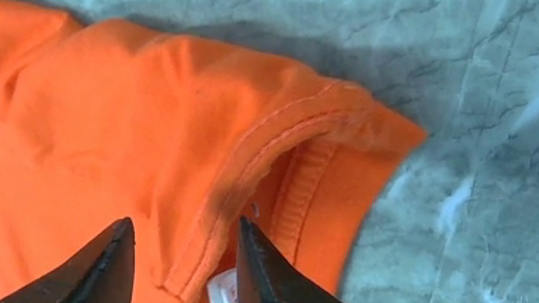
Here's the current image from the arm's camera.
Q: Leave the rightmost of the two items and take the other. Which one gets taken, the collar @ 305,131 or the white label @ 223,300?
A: the white label
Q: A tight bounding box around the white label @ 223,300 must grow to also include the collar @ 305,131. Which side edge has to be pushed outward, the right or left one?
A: right
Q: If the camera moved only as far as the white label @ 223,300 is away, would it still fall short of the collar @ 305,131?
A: no
